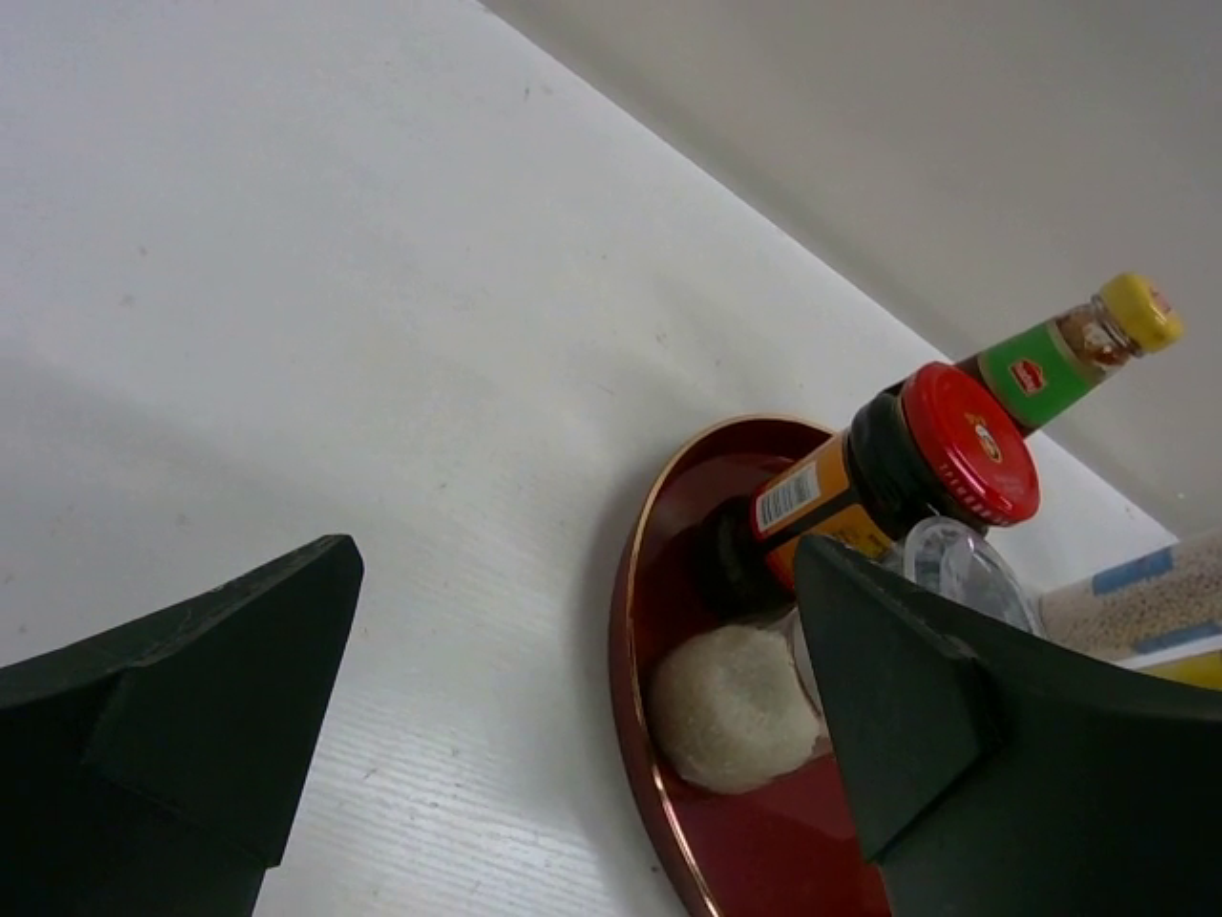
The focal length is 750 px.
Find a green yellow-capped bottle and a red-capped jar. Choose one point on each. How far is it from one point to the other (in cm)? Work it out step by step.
Green yellow-capped bottle: at (1051, 363), depth: about 30.0 cm
Red-capped jar: at (927, 449), depth: about 25.3 cm
Gap in the image plane: about 8.1 cm
Depth gap = 30.0 - 25.3 = 4.7 cm
Distance = sqrt(gap in the image plane^2 + depth gap^2) = sqrt(8.1^2 + 4.7^2) = 9.4 cm
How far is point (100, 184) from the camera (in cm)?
27.7
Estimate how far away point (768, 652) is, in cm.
27.0
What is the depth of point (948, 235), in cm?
60.0
